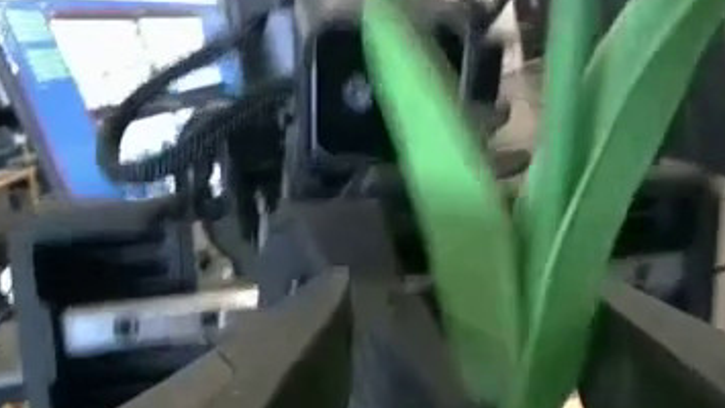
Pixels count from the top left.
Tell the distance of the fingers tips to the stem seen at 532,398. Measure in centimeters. 1.9 centimeters, roughly.
